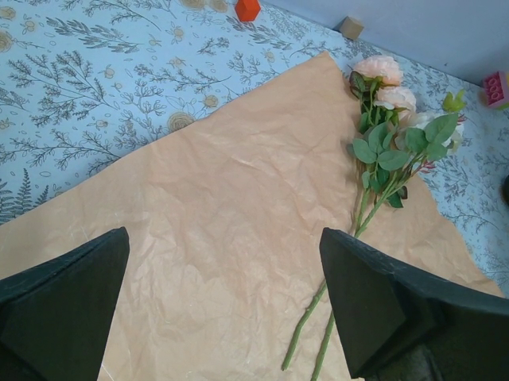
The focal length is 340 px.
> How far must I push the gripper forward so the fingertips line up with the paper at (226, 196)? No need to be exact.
182 mm
